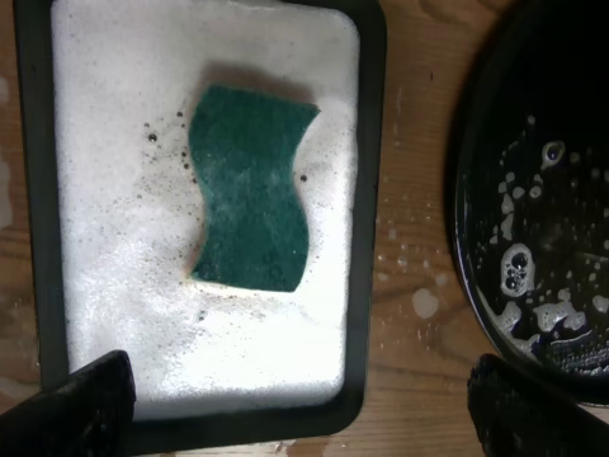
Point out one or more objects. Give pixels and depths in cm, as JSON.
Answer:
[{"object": "black tray", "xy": [553, 191], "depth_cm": 30.7}, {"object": "sponge", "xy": [251, 188], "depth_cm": 22.9}]

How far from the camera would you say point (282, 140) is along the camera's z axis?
23.9 cm

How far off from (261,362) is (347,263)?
86 millimetres

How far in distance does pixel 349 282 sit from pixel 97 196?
0.163 meters

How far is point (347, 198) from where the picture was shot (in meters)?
0.265

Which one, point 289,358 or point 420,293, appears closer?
point 289,358

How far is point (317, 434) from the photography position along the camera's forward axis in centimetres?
28.0

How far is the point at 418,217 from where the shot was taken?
0.295m

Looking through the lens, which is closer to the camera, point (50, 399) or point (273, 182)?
point (50, 399)

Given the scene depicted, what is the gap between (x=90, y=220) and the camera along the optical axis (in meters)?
0.234

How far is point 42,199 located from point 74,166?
2.5cm

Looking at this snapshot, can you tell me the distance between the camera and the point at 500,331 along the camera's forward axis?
317 mm

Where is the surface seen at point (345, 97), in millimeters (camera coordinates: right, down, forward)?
(25, -81, 254)

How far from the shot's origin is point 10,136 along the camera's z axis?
23.1 cm

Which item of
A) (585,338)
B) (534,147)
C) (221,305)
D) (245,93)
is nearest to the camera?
(245,93)

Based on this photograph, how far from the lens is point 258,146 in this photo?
23.1 centimetres

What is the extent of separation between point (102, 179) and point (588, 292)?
0.365 meters

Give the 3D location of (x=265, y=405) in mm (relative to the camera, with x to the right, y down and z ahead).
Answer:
(-26, 119, 277)
